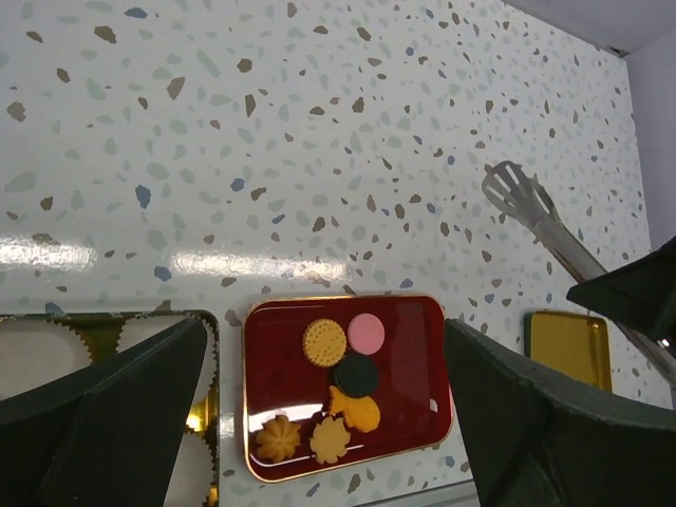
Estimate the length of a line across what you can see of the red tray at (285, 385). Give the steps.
True size: about 16.7 cm
Edges: (338, 296), (350, 463)
Apparent size = sqrt((350 - 338)^2 + (463 - 296)^2) = 167 px
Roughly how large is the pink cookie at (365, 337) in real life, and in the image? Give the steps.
True size: about 4.3 cm
Edges: (365, 314), (365, 354)
Apparent size = 354 - 314 = 40 px
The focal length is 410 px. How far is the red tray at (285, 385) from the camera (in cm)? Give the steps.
Distance = focal length * true size / apparent size = 410 * 16.7 / 167 = 41.0 cm
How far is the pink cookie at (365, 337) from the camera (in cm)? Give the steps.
Distance = focal length * true size / apparent size = 410 * 4.3 / 40 = 44.1 cm
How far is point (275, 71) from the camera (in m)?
0.456
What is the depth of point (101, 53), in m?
0.377
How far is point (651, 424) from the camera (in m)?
0.055
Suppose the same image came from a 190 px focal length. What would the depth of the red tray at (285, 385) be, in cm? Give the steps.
Distance = focal length * true size / apparent size = 190 * 16.7 / 167 = 19.0 cm
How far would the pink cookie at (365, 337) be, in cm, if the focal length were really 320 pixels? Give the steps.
Distance = focal length * true size / apparent size = 320 * 4.3 / 40 = 34.4 cm
